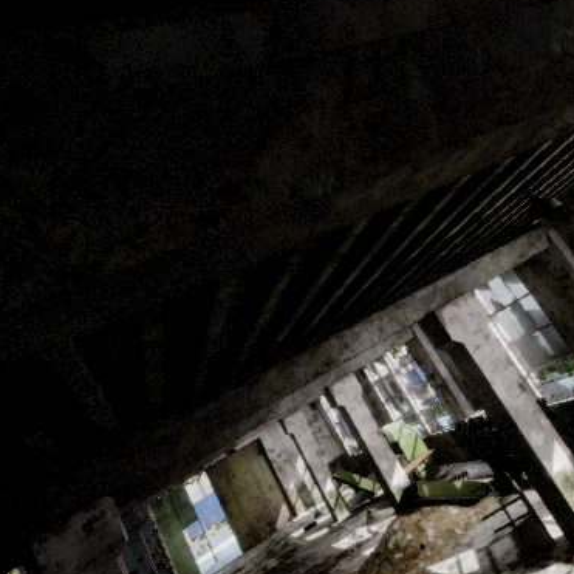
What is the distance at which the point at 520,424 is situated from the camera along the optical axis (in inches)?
293

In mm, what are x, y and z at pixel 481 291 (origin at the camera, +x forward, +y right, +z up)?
(25991, 10533, -213)

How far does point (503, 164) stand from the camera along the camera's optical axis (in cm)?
410

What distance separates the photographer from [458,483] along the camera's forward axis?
11511 mm

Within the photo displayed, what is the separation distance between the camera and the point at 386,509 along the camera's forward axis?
15.6 m

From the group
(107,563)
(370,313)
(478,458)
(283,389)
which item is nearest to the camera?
(107,563)

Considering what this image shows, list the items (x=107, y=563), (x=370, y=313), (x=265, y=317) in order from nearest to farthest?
(x=265, y=317)
(x=107, y=563)
(x=370, y=313)

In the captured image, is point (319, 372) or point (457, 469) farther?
point (457, 469)

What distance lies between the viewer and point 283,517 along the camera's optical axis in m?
23.7

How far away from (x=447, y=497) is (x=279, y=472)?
13844 mm

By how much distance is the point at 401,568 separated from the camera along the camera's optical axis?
1015cm

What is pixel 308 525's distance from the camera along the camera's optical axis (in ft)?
63.7

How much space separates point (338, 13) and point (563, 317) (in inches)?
411

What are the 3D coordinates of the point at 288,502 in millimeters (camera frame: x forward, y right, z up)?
(23926, 188, -9919)

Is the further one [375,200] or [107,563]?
[107,563]

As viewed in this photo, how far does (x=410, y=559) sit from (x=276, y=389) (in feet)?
19.1

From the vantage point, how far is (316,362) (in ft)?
23.7

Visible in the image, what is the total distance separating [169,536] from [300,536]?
685 cm

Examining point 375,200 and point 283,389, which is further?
point 283,389

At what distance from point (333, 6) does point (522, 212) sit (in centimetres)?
769

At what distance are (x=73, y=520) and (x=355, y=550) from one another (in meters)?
9.84

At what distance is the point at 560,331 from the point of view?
10.1 m

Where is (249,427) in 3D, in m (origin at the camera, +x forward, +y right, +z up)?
(12.61, -0.86, -3.43)
